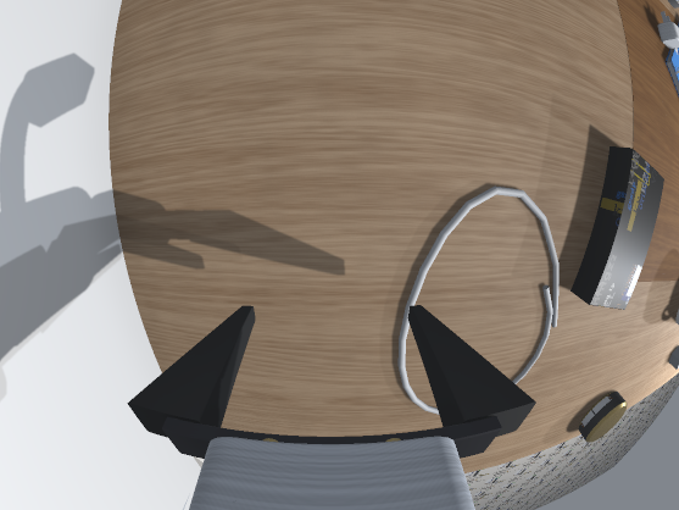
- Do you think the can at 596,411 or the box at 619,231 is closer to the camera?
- The box
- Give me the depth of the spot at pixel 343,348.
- 0.193 m
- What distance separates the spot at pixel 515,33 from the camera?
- 0.116 m
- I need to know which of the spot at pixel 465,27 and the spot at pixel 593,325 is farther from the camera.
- The spot at pixel 593,325
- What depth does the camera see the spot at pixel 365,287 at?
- 0.177 m
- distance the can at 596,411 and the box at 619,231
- 0.303 m
